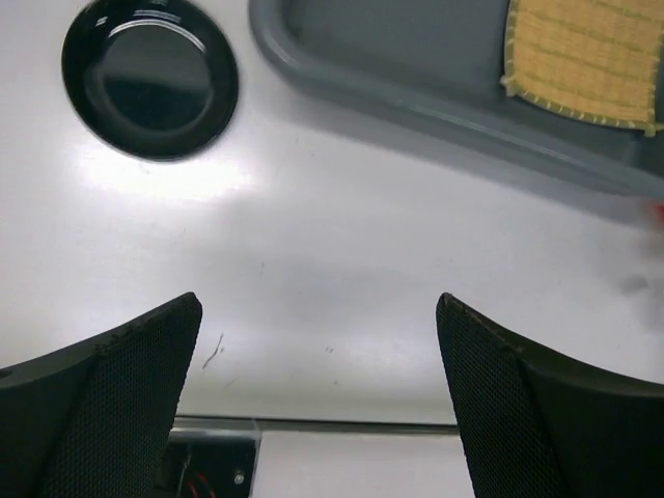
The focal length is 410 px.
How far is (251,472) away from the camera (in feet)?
1.47

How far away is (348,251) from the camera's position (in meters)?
0.44

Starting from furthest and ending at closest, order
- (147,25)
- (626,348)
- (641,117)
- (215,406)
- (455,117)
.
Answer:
(626,348) → (641,117) → (215,406) → (147,25) → (455,117)

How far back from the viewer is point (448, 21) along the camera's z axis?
43.4 cm

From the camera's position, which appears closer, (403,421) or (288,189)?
(288,189)

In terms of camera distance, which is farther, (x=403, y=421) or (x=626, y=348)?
(x=626, y=348)

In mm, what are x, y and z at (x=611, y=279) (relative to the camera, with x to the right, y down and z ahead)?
(369, 35, 532)

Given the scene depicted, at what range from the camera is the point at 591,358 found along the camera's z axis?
54.1cm

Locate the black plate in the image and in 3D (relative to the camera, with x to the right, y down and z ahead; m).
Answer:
(150,78), at (-0.168, -0.162, 0.376)

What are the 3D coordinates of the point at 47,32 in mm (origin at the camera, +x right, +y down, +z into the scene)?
(-252, -194, 356)

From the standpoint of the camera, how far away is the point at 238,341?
428 millimetres

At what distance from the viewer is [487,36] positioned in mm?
445

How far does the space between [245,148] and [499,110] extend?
0.29 metres

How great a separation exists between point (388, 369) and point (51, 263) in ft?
1.20

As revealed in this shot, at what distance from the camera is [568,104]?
46.9cm

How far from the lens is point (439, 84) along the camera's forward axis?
439mm

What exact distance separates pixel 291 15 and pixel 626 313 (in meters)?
0.56

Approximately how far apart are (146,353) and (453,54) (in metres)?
0.45
